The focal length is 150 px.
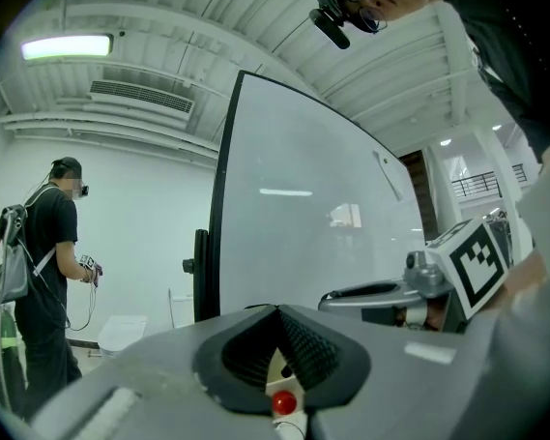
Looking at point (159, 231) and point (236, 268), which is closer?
point (236, 268)

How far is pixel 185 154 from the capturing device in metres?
1.811

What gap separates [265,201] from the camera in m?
0.286

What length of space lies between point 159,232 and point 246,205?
1.929 m

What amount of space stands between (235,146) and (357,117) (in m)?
1.845

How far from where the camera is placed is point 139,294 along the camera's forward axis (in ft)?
4.103

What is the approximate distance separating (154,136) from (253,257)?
2141mm

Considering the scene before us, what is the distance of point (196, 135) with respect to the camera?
6.177 feet

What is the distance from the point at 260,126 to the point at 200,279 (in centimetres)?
36.3

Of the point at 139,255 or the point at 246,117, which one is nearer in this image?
the point at 246,117

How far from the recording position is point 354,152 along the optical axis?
0.498m

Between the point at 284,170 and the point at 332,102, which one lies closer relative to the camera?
the point at 284,170

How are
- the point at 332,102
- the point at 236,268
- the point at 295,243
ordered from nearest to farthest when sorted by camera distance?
the point at 236,268, the point at 295,243, the point at 332,102

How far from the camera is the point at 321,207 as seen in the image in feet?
1.136

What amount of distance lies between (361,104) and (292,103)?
1.735m

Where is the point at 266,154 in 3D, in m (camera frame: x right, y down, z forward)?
(-0.019, -0.150, 0.316)

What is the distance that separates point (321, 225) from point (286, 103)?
403mm

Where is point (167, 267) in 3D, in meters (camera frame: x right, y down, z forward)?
(-1.351, 0.586, 1.518)

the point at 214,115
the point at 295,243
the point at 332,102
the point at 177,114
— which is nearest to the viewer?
the point at 295,243

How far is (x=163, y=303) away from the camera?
137.6 cm

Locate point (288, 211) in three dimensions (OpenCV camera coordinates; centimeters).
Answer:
(2.8, -1.8, 30.3)

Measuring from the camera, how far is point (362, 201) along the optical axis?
437mm

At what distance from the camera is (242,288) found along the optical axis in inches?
8.93
